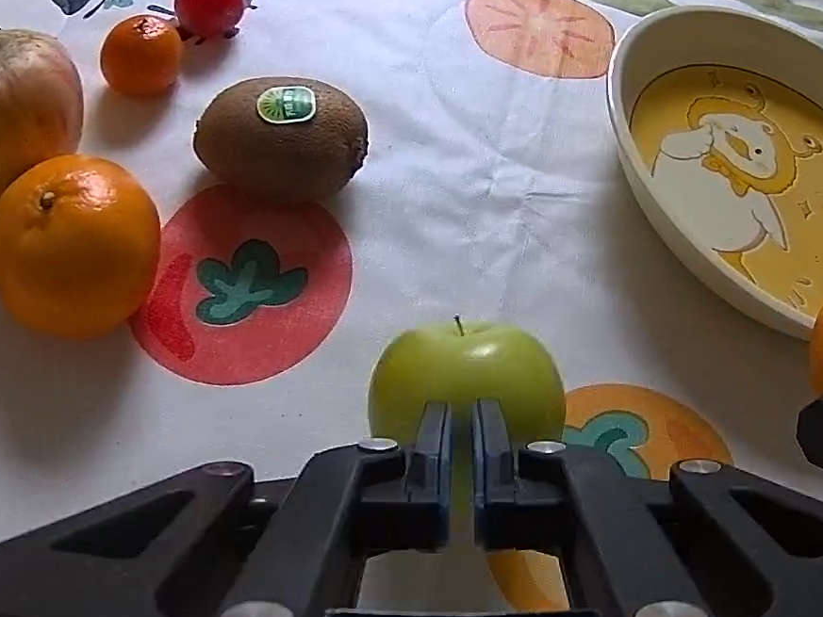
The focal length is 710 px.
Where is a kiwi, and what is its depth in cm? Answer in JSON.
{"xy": [282, 139], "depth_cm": 23.3}
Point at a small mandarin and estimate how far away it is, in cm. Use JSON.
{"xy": [141, 56], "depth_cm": 25.8}
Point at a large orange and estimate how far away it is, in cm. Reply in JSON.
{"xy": [73, 247], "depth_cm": 18.3}
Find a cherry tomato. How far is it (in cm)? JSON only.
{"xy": [207, 4], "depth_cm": 28.6}
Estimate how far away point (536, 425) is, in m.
0.140
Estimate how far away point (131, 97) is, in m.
0.273
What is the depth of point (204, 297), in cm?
23.1
